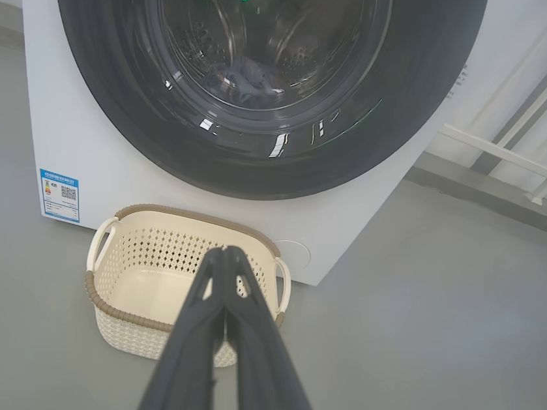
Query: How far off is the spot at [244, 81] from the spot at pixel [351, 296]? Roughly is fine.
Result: 512mm
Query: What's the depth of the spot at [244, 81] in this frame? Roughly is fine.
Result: 431mm
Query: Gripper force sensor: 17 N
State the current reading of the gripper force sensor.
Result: 17 N
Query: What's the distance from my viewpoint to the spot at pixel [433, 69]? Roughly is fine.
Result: 383mm
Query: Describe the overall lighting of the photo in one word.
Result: Bright
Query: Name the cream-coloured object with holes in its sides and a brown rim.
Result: It is a plastic laundry basket with two handles.
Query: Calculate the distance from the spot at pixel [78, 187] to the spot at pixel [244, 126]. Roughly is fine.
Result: 303mm
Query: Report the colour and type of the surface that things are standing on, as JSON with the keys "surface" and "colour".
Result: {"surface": "floor", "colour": "grey"}
